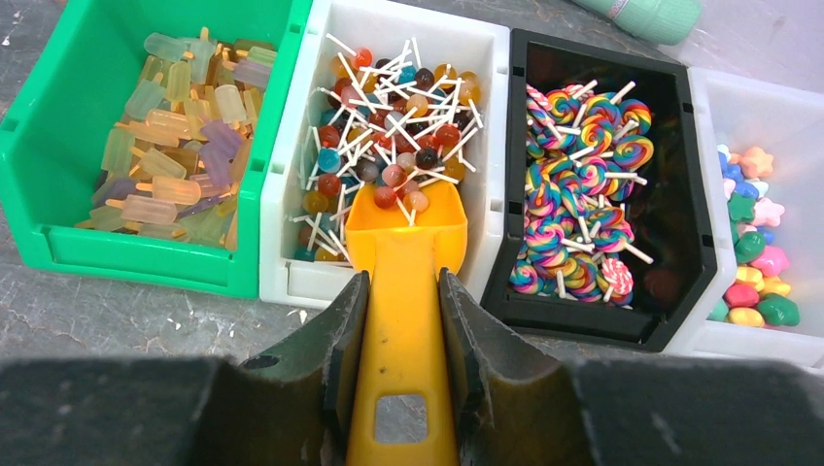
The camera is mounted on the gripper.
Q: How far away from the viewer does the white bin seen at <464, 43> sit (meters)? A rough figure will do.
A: 0.26 meters.
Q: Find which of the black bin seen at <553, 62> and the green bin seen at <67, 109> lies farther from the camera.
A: The black bin.
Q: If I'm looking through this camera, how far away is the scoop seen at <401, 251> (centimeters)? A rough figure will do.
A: 16 centimeters.
